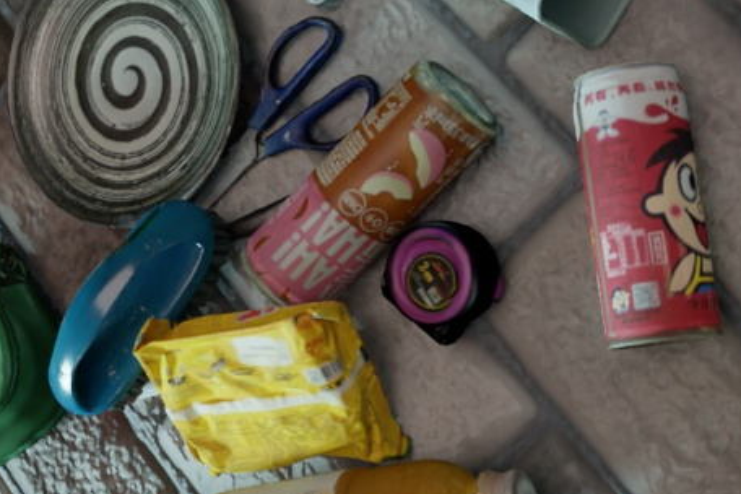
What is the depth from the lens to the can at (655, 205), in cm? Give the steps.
Edges: (624, 65), (664, 341)
True size across the view ≈ 13.4 cm
Size in the image = sqrt((664 - 624)^2 + (341 - 65)^2) = 279 px
Focal length ≈ 1490 px
Depth = focal length * true size / size in the image = 1490 * 13.4 / 279 = 71.6 cm
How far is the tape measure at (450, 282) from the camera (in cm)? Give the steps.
Edges: (403, 234), (483, 314)
True size across the view ≈ 5.9 cm
Size in the image = sqrt((483 - 403)^2 + (314 - 234)^2) = 113 px
Depth = focal length * true size / size in the image = 1490 * 5.9 / 113 = 77.8 cm
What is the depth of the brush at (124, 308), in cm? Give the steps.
Edges: (196, 204), (60, 405)
True size across the view ≈ 13.7 cm
Size in the image = sqrt((196 - 60)^2 + (405 - 204)^2) = 243 px
Depth = focal length * true size / size in the image = 1490 * 13.7 / 243 = 84.0 cm
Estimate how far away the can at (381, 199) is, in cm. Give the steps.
Edges: (468, 84), (251, 308)
True size across the view ≈ 16.6 cm
Size in the image = sqrt((468 - 251)^2 + (308 - 84)^2) = 312 px
Depth = focal length * true size / size in the image = 1490 * 16.6 / 312 = 79.3 cm
